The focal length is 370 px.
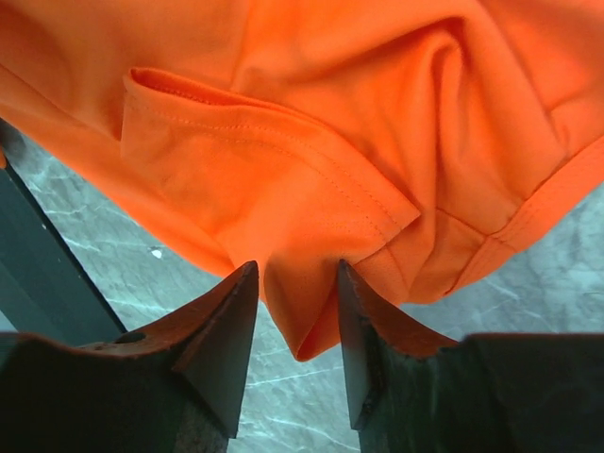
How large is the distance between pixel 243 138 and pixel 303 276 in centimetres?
6.8

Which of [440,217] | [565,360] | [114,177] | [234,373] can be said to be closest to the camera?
[565,360]

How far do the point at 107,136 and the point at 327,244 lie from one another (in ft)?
0.446

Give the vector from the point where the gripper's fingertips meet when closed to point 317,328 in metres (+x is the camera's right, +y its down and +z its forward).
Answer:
(0.009, 0.029, 0.019)

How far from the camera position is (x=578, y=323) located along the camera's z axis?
17.6cm

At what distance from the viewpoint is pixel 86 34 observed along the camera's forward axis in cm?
17.2

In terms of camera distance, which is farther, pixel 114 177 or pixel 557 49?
pixel 114 177

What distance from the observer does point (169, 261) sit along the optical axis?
238 millimetres

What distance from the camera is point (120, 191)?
0.211 metres

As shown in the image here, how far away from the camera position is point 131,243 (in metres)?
0.241

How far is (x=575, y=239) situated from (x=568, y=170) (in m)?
0.037

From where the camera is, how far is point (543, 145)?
0.445ft

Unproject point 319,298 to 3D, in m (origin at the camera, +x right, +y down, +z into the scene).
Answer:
(0.004, 0.033, 0.163)

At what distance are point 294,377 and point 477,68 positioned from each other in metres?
0.210

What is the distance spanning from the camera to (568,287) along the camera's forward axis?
0.556 feet

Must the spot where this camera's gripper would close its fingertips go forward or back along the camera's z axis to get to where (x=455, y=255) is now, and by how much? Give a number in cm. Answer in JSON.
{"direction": "forward", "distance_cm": 1.9}

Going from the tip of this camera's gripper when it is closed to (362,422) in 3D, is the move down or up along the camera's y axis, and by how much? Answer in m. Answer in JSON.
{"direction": "down", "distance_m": 0.022}

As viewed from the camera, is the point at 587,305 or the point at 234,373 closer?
the point at 234,373

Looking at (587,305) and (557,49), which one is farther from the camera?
(587,305)

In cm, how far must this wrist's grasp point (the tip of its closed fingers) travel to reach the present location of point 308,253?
1.4

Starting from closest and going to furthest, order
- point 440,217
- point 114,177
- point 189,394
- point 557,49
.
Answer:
1. point 189,394
2. point 557,49
3. point 440,217
4. point 114,177

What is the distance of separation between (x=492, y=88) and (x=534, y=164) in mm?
33

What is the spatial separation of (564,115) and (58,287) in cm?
33.6

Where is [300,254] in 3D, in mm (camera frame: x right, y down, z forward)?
(-4, 13, 161)

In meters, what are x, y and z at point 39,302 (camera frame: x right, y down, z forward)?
(-0.220, 0.063, 0.299)

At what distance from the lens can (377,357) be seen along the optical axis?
59mm

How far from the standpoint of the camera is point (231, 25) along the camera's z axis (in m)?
0.156
